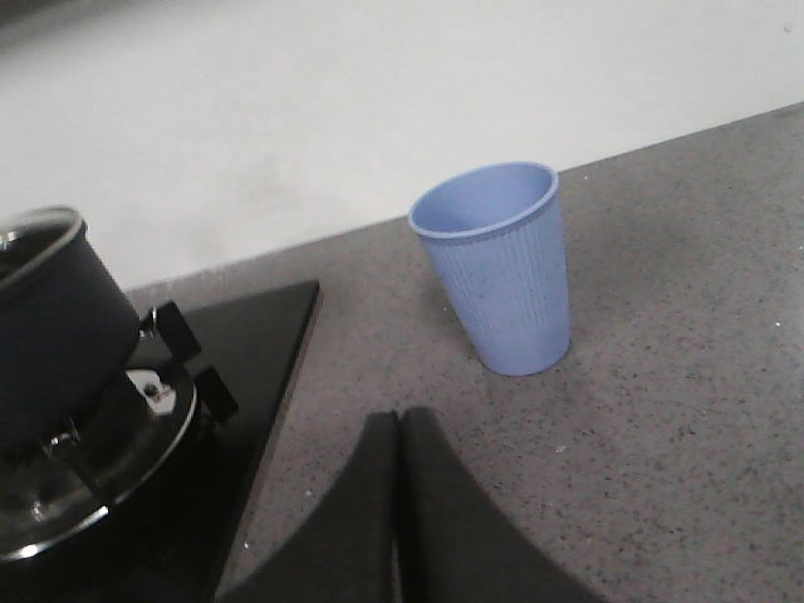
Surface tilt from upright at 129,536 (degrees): 87°
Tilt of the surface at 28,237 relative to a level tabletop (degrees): 26°
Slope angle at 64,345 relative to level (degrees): 87°
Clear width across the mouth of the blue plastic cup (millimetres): 77 mm
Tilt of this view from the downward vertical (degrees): 59°
